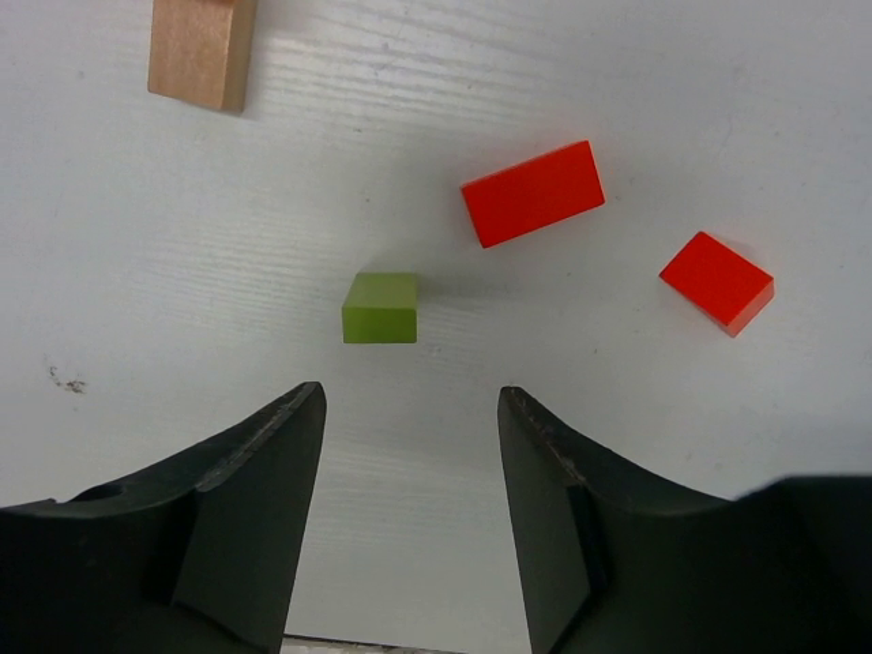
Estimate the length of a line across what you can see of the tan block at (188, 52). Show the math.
Real span ≈ 3.2 cm
Opposite edges: (151, 50), (250, 57)
Span in the image = √((250 - 151)² + (57 - 50)²) = 99 px
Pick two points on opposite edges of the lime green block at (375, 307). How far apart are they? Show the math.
Real span ≈ 2.5 cm
Opposite edges: (342, 307), (417, 307)
Span in the image = 417 - 342 = 75 px
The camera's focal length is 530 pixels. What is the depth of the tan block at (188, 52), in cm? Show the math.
Distance = focal length × real span / span in the image = 530 × 3.2 / 99 = 17.1 cm
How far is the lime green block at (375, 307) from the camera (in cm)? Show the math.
Distance = focal length × real span / span in the image = 530 × 2.5 / 75 = 17.7 cm
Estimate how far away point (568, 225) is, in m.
0.217
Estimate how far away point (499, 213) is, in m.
0.202
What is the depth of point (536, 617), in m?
0.102
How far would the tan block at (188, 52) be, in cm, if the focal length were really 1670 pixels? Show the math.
Distance = focal length × real span / span in the image = 1670 × 3.2 / 99 = 54.0 cm
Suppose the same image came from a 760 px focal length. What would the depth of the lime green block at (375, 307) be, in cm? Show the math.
Distance = focal length × real span / span in the image = 760 × 2.5 / 75 = 25.3 cm
